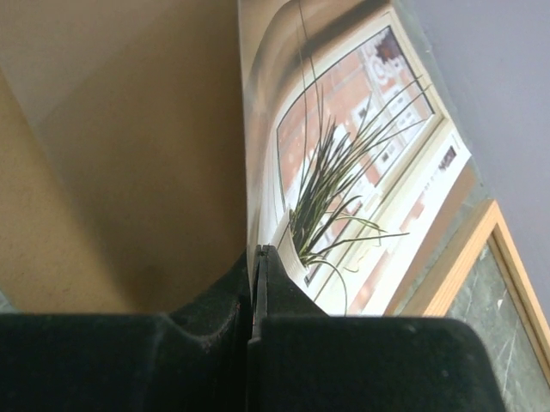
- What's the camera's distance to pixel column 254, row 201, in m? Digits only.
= 0.222
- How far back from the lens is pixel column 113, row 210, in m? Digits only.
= 0.169
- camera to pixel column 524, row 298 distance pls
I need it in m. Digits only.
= 0.421
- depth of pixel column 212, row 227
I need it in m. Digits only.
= 0.199
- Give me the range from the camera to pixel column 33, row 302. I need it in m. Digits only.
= 0.144
